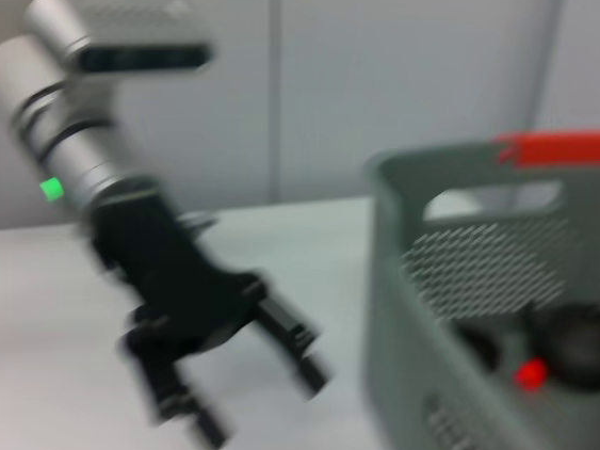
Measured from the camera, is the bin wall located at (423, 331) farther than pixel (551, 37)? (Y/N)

N

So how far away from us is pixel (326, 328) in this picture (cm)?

I'd say 56.5 centimetres.

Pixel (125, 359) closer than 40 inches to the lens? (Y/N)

Y

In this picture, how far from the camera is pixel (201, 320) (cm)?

About 35.3 centimetres from the camera.

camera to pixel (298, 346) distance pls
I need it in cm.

40.0 centimetres or so.

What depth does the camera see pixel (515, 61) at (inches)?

31.1 inches, roughly.

